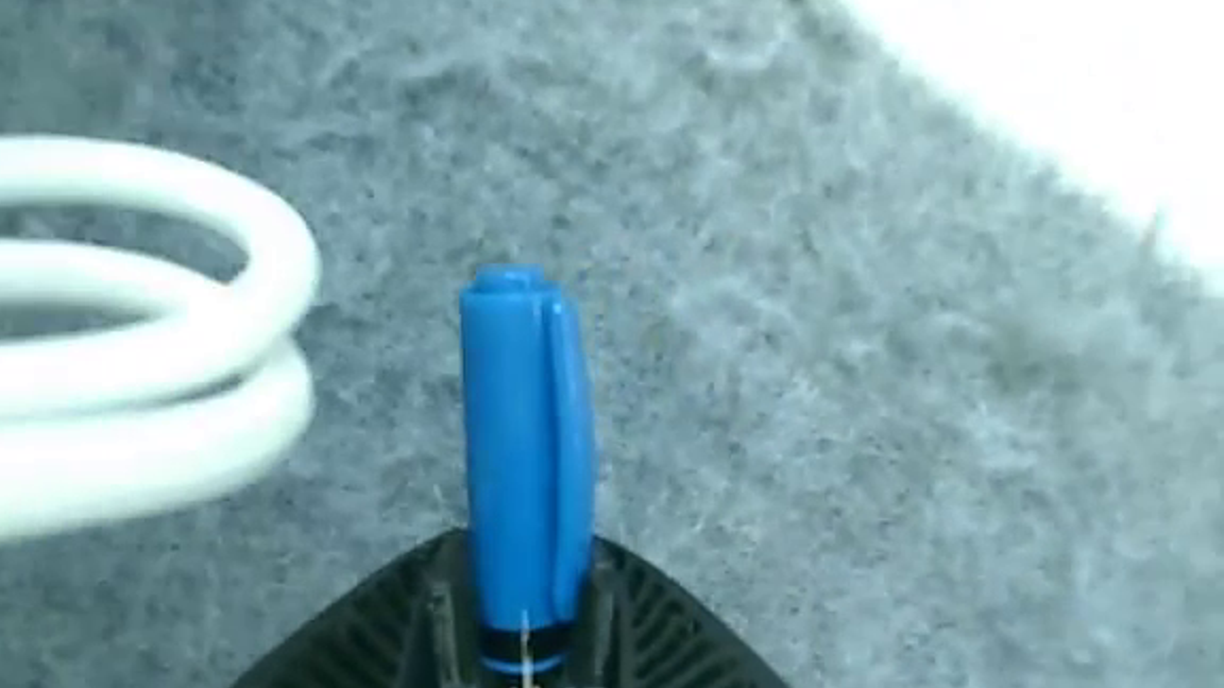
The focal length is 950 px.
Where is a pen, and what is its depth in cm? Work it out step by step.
Location: (528, 391)
Endpoints: (473, 581), (586, 576)
Size in pixels = √((586 − 473)² + (581 − 576)²) = 113 px
Actual size ≈ 1.4 cm
Depth = focal length × actual size ÷ size in pixels = 950 × 1.4 ÷ 113 = 11.8 cm
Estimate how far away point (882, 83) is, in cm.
13.8
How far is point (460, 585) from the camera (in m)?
0.115
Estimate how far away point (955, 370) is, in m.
0.144
